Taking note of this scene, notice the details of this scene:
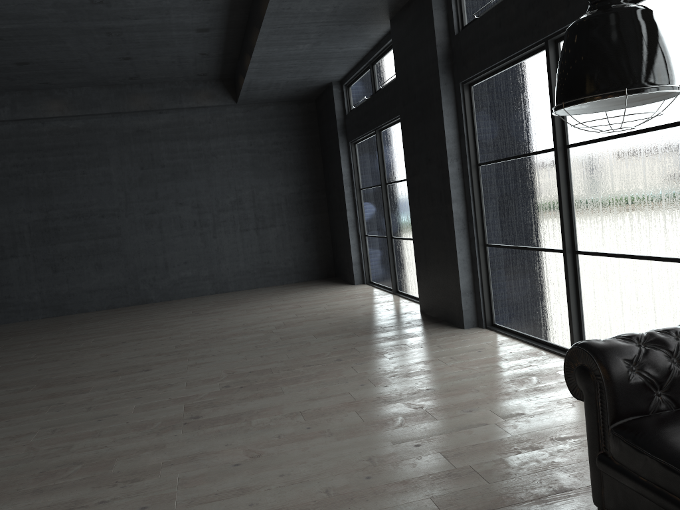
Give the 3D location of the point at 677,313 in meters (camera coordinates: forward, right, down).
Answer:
(3.89, 2.23, 0.43)

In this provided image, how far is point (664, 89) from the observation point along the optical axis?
1.75 m

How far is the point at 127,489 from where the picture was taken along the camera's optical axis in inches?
137

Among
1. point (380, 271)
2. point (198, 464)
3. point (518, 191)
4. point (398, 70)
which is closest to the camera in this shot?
point (198, 464)

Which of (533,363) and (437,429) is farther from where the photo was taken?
(533,363)

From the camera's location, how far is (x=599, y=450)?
8.51 feet

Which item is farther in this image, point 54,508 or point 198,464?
point 198,464

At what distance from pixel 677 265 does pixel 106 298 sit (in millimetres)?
10456

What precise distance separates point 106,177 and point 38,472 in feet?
28.4

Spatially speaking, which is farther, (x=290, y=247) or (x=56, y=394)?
(x=290, y=247)

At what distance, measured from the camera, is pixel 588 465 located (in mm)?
3123

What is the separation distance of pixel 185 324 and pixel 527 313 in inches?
208

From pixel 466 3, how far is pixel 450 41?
16.0 inches

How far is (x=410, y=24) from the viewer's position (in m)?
6.95

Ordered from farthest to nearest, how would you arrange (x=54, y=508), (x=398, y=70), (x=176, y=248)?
(x=176, y=248), (x=398, y=70), (x=54, y=508)

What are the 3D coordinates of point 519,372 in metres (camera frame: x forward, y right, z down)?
(4.81, 1.47, 1.01)

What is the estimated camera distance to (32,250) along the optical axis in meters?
11.3

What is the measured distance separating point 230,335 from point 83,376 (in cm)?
192

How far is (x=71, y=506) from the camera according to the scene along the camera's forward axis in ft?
10.9

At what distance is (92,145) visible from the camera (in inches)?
453

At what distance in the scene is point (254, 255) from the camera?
40.5 ft

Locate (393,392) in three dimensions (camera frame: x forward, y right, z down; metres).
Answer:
(4.68, 0.43, 1.14)

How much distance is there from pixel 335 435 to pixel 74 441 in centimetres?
200
